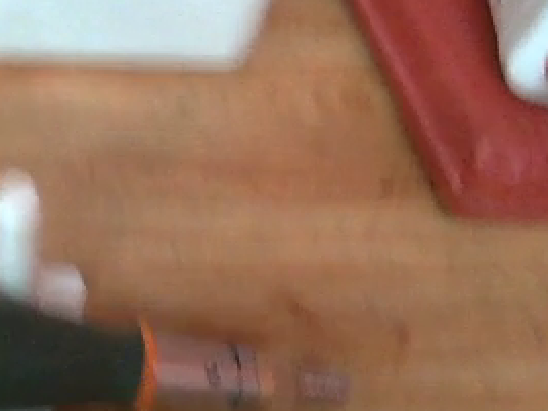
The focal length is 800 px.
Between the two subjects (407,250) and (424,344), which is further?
(407,250)

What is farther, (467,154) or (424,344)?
(467,154)

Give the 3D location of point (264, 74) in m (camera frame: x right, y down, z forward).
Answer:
(-0.005, -0.062, 0.373)

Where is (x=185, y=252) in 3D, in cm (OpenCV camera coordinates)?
(-3.4, 1.7, 29.8)

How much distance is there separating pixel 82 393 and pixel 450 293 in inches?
6.16

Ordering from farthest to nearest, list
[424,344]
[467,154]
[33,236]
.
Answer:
1. [467,154]
2. [424,344]
3. [33,236]

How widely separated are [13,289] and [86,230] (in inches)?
2.83

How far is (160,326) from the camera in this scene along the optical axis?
27.6 centimetres

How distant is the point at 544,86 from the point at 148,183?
161mm

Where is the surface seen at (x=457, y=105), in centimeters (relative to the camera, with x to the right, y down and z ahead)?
(7.3, -4.1, 33.0)

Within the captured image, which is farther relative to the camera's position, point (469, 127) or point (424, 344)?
point (469, 127)

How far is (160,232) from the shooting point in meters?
0.30

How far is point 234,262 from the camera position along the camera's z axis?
301 mm

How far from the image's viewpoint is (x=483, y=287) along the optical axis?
324mm

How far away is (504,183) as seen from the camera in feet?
1.04

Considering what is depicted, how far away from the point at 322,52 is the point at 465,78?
84mm

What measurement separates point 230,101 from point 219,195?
0.06 m

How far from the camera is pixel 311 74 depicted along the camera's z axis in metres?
0.38

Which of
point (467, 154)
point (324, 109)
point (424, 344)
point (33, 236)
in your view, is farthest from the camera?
point (324, 109)

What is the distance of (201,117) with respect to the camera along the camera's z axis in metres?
0.34

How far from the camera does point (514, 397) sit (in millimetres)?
295

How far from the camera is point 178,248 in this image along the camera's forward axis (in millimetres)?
299
